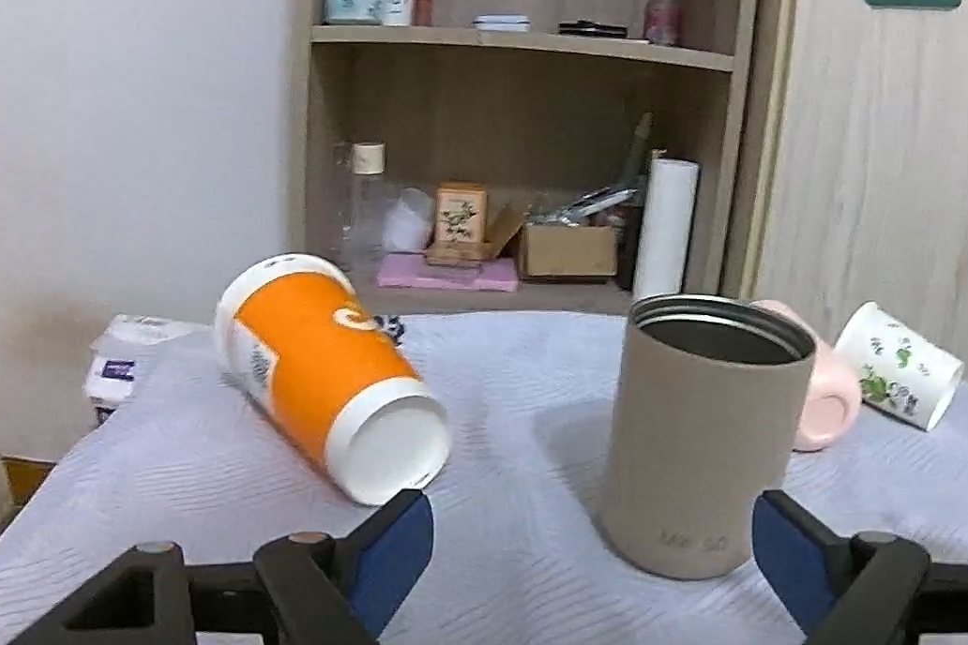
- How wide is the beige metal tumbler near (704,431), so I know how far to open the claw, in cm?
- 7.1 cm
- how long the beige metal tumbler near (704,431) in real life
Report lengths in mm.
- 118 mm
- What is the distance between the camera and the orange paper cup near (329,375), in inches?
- 11.5 in
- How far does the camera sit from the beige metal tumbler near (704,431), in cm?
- 24.8 cm
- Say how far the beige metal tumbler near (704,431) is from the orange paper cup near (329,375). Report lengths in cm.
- 16.2 cm
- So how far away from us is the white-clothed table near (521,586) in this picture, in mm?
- 262 mm
